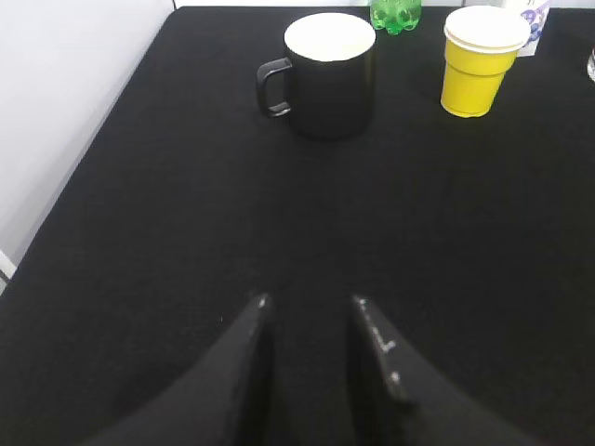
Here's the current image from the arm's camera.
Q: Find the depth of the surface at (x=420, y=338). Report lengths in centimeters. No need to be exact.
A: About 30 cm
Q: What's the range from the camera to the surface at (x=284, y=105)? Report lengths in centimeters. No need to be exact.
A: About 45 cm
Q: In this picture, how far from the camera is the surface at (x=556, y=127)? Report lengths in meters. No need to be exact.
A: About 0.43 m
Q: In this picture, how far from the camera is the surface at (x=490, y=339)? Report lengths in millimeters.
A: About 295 mm
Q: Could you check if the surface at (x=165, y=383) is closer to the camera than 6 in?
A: No
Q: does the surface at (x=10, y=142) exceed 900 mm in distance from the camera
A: No
